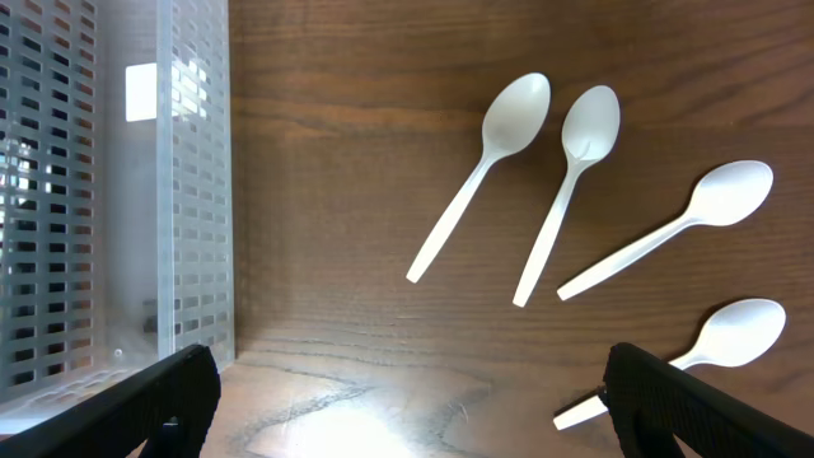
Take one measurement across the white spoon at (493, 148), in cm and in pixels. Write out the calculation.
True size ≈ 16.8 cm
Opposite edges: (408, 277), (543, 75)
Size in pixels = √((543 − 408)² + (277 − 75)²) = 243 px
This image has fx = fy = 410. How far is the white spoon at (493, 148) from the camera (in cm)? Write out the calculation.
Depth = focal length × true size ÷ size in pixels = 410 × 16.8 ÷ 243 = 28.3 cm
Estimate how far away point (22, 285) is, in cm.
25.2
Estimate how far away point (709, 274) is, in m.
0.276
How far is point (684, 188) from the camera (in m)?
0.283
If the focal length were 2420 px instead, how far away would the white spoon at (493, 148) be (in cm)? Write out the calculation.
Depth = focal length × true size ÷ size in pixels = 2420 × 16.8 ÷ 243 = 167.3 cm
